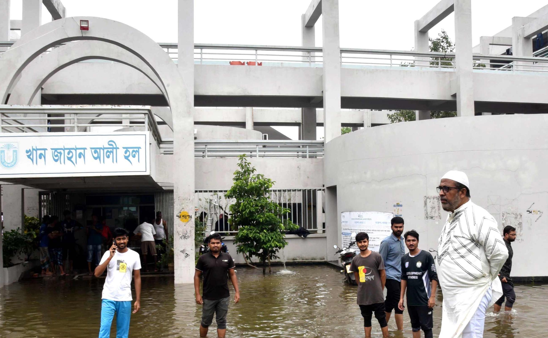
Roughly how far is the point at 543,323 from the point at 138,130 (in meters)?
9.24

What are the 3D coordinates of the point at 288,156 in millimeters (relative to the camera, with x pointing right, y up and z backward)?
(536, 446, -20477)

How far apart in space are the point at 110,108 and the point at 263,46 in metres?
10.6

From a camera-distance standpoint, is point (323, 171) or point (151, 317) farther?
point (323, 171)

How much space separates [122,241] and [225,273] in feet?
4.68

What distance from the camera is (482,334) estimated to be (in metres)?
3.79

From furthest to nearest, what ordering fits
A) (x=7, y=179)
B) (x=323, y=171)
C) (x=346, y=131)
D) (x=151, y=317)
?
(x=346, y=131)
(x=323, y=171)
(x=7, y=179)
(x=151, y=317)

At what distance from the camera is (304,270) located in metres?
17.6

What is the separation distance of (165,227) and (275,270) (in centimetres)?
408

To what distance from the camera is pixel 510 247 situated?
30.1 feet

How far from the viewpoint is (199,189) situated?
19.3 meters

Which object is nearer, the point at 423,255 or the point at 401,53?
the point at 423,255

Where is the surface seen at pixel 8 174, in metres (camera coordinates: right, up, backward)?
(-5.86, -0.12, -12.65)

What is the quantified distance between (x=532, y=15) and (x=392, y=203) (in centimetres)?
2211

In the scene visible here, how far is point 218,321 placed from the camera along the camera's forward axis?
7.68 meters

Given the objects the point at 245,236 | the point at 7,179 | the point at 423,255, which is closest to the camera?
the point at 423,255

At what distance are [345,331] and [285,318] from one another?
147cm

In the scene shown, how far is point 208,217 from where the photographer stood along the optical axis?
1873 centimetres

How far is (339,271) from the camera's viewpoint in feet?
55.1

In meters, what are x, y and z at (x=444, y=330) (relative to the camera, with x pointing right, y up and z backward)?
(1.21, -1.15, -3.97)

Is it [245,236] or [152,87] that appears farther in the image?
[152,87]

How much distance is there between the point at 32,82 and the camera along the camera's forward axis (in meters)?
17.3

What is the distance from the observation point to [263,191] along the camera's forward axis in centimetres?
1663
